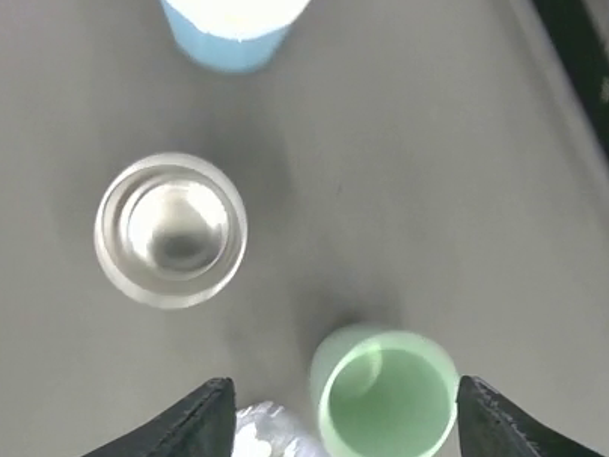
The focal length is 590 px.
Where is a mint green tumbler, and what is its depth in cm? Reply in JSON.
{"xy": [382, 385], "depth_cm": 42.6}
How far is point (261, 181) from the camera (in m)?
0.40
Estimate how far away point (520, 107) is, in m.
0.43
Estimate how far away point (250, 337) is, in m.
0.41
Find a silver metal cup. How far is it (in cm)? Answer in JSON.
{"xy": [171, 222], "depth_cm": 38.3}
